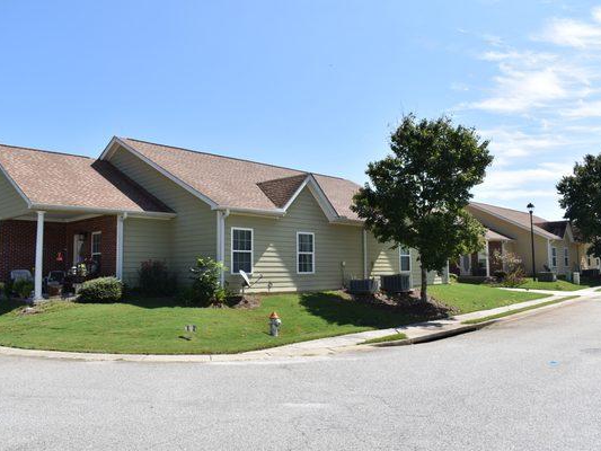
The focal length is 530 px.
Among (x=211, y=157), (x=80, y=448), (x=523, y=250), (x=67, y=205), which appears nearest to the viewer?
(x=80, y=448)

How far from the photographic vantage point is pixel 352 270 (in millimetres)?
22730

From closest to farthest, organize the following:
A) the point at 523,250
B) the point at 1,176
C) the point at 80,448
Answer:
1. the point at 80,448
2. the point at 1,176
3. the point at 523,250

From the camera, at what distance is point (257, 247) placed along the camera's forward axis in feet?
62.8

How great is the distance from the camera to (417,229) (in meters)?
19.1

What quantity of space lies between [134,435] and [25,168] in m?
16.8

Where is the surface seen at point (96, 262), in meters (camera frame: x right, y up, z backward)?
(-7.58, -1.36, -19.87)

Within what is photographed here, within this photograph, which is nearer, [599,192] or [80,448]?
[80,448]

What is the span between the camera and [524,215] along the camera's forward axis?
51.7m

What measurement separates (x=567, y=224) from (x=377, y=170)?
35.2m

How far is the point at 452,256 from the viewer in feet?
63.4

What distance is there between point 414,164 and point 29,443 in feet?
53.3

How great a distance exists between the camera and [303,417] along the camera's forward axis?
648 cm

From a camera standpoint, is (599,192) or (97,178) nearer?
(97,178)

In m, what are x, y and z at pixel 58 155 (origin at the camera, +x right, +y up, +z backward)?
(-10.14, 2.95, -22.44)

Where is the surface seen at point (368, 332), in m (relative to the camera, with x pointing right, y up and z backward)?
(1.95, -3.08, -15.23)

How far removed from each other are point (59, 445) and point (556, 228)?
49601 mm

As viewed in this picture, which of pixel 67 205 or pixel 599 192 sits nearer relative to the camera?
pixel 67 205

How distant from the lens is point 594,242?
45.7 meters

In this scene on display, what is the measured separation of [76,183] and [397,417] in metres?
16.8

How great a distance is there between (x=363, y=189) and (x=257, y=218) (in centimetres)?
424

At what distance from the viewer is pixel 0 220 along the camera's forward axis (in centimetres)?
2082

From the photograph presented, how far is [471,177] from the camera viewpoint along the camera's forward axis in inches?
743
